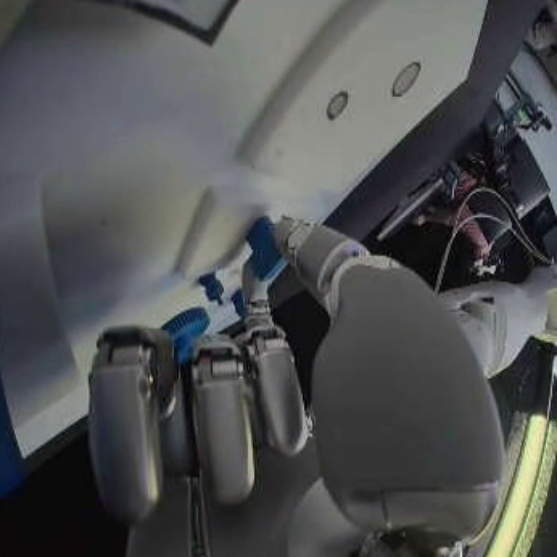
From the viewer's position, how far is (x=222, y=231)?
0.118 meters

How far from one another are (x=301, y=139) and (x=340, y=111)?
0.92 inches

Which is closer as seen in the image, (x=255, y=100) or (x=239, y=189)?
(x=255, y=100)

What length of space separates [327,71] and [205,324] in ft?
0.588

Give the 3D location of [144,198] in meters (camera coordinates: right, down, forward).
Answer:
(-0.050, -0.025, 0.073)

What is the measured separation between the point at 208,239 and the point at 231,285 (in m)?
0.097

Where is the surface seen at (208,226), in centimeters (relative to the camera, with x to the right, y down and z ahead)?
(-3.4, -2.1, 10.5)

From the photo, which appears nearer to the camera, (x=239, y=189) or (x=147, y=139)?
(x=147, y=139)

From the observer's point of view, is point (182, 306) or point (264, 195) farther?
point (182, 306)

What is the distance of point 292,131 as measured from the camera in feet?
0.294

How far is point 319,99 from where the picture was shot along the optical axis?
81 millimetres

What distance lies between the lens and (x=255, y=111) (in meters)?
0.078

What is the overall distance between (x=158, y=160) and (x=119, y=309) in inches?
2.94

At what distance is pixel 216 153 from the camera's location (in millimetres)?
82

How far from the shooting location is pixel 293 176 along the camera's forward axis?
12.2 centimetres

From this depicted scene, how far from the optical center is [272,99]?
76 millimetres

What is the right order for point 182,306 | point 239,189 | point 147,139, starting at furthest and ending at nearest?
point 182,306, point 239,189, point 147,139

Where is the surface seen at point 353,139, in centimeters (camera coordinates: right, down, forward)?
(4.5, -7.3, 12.5)

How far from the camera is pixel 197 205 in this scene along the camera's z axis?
0.318 feet

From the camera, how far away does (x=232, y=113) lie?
72 mm

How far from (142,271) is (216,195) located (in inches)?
1.89

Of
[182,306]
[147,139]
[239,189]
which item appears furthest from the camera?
[182,306]

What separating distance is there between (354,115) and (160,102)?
3.79 inches
